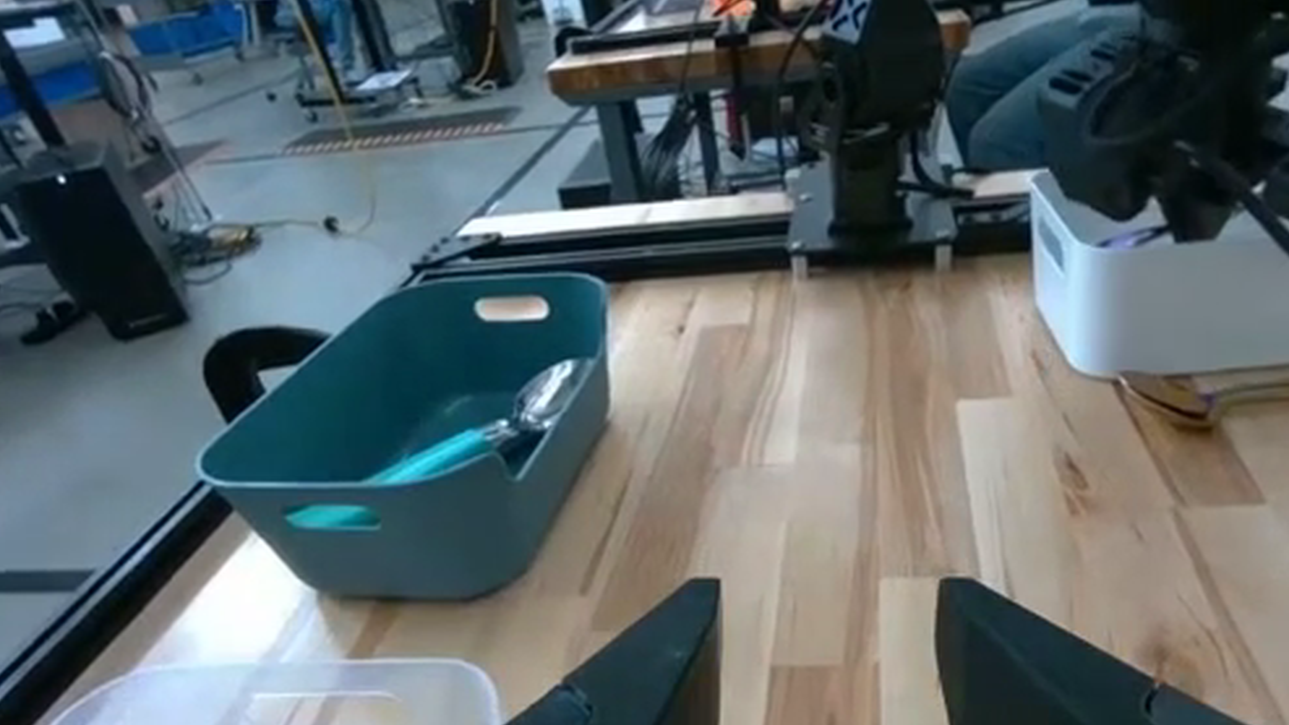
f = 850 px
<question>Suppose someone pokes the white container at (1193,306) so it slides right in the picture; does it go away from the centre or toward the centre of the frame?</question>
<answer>Away from the centre.</answer>
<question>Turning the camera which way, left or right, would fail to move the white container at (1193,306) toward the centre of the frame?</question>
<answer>Left.</answer>
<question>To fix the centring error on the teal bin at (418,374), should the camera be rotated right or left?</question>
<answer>Left.</answer>
